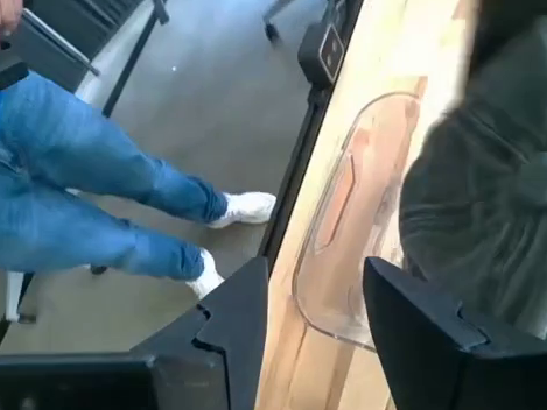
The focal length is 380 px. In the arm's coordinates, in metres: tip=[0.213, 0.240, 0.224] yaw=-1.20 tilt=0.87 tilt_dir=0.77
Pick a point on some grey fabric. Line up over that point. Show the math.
Grey fabric: at (497, 140)
Going straight down, the gripper lands at: (414, 335)
Offset right in the picture ≈ 0.063 m
Offset up in the picture ≈ 0.067 m
Picture right, in the arm's axes = (cos(yaw), sin(yaw)) = (cos(-1.20), sin(-1.20)) = (0.362, -0.932)
Picture up, in the arm's axes = (-sin(yaw), cos(yaw)) = (0.932, 0.362)
Move = offset right × picture right + offset up × picture up = 0.063 × (0.362, -0.932) + 0.067 × (0.932, 0.362) = (0.085, -0.034) m
Target = tip + move = (0.213, 0.240) + (0.085, -0.034) = (0.298, 0.206) m
Length of the move = √(0.085² + (-0.034)²) = 0.092 m
Lined up before the move (within 0.02 m)? 0.092 ≥ 0.02, so no
